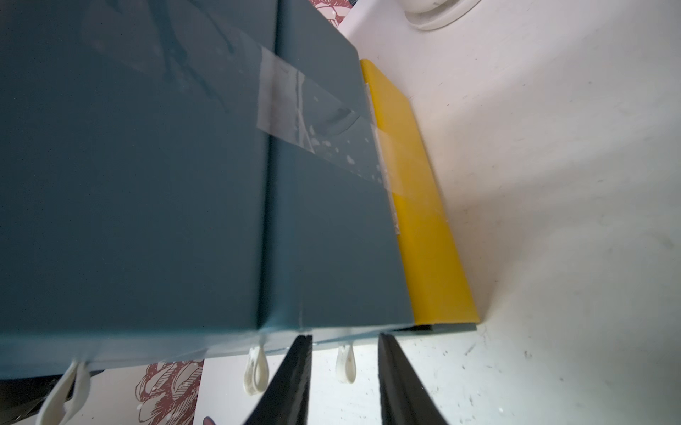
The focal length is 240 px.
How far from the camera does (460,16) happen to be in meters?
0.237

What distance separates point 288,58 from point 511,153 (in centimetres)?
16.1

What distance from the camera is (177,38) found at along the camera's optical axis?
85 millimetres

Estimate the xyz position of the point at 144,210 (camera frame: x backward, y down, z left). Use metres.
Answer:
(-0.063, 0.000, 0.052)

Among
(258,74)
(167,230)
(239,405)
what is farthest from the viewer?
(239,405)

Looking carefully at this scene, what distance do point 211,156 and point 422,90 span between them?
0.771ft

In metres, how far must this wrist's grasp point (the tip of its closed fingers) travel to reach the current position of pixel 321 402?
0.199

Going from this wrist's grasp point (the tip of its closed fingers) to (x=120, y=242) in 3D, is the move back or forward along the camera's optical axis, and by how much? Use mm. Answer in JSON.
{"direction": "back", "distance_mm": 37}

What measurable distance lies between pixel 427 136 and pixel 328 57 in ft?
0.385

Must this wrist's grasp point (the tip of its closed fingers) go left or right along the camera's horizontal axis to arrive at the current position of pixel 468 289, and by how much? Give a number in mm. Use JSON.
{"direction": "right", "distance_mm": 87}

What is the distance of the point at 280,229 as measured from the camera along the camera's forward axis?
8.9 centimetres

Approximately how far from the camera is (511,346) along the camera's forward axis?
0.472ft

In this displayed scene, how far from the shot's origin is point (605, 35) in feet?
0.486

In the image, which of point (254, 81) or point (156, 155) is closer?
point (156, 155)

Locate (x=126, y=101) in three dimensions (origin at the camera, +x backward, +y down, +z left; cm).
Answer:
(-6.8, -2.9, 6.1)

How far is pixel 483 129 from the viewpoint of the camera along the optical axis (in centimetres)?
19.0

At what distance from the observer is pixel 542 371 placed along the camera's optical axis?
131mm

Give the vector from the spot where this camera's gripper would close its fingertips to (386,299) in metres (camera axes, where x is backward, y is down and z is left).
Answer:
(-0.015, -0.013, -0.021)

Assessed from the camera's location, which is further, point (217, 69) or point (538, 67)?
point (538, 67)

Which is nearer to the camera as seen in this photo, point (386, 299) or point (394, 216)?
point (386, 299)

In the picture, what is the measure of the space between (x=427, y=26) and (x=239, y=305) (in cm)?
30.8

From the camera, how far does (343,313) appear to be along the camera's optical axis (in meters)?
0.091

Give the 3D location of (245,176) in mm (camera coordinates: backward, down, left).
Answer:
(-87, -12, 34)

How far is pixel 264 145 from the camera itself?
98 millimetres

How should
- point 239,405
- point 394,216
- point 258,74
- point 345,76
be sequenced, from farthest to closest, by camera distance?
point 239,405 > point 345,76 > point 394,216 > point 258,74

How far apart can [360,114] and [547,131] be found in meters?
0.124

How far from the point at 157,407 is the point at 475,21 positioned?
0.845 m
